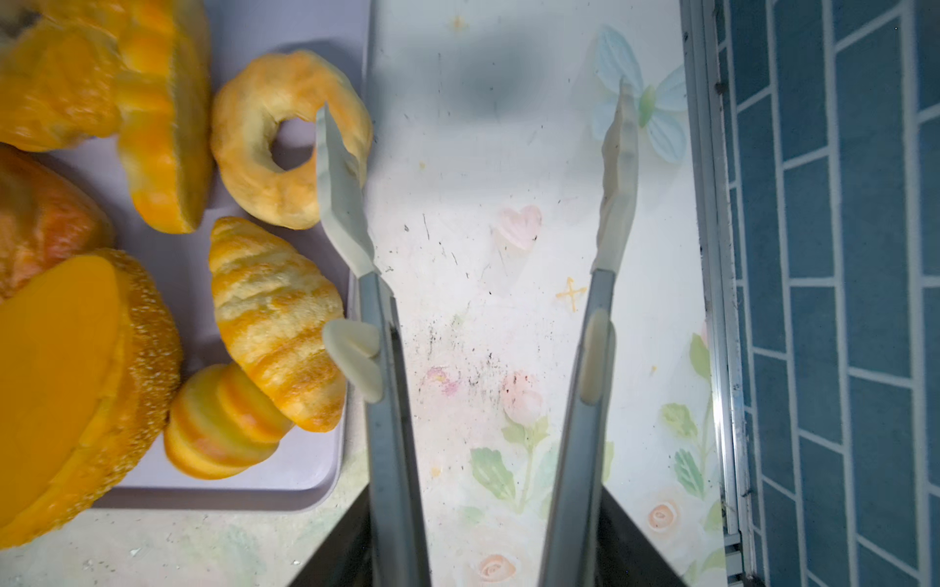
To line up with the ridged roll at (x=218, y=432), the gripper must shift left.
To be in line with the croissant at (x=274, y=314), the fingertips should slide 0.115 metres left.
The approach-axis offset between the TCP and the croissant at (x=274, y=314) is 0.108 metres.
The fingertips would draw even with the ridged roll at (x=218, y=432) after a forward move of 0.086 metres.
